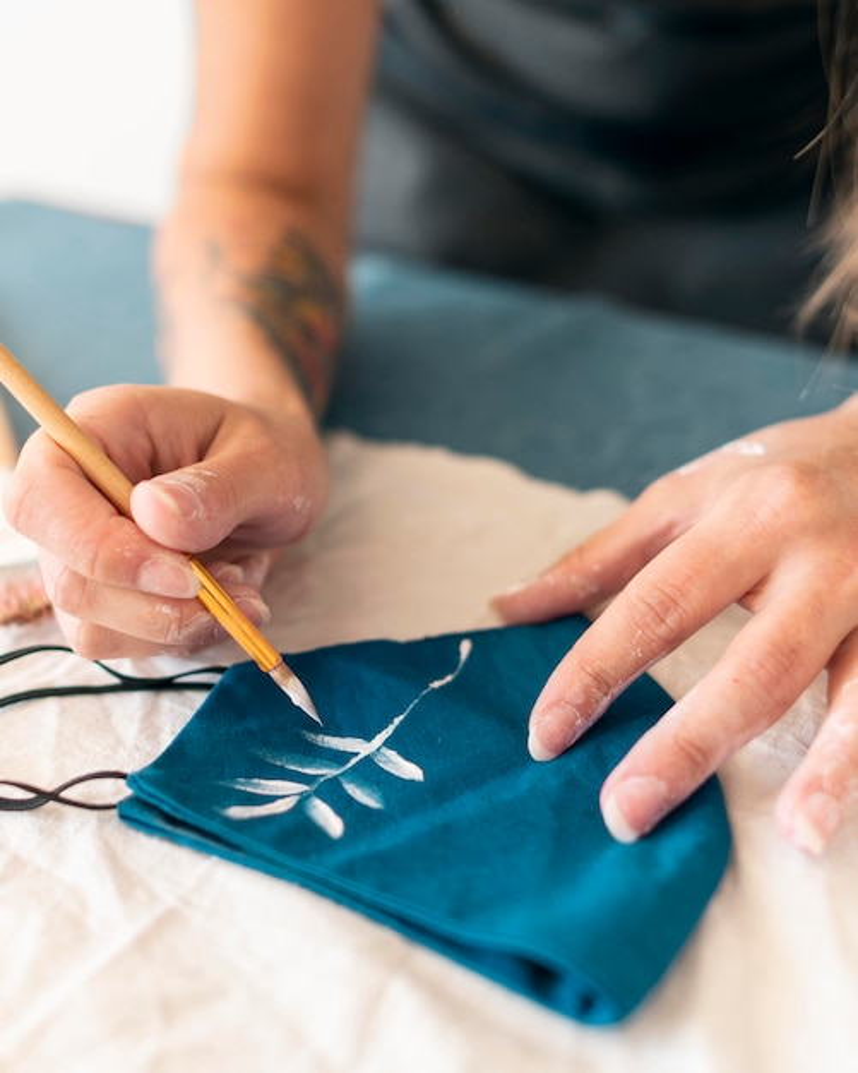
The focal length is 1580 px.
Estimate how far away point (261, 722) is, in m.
0.39
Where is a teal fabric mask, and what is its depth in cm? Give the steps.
Location: (449, 813)
Opposite edges: (187, 725), (706, 900)
Span in the image = √((706 − 187)² + (900 − 725)²) = 548 px
True span ≈ 12.5 cm
Depth = focal length × true span / span in the image = 1580 × 12.5 / 548 = 36.0 cm
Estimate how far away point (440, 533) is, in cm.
47.7
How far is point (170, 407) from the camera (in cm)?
40.6
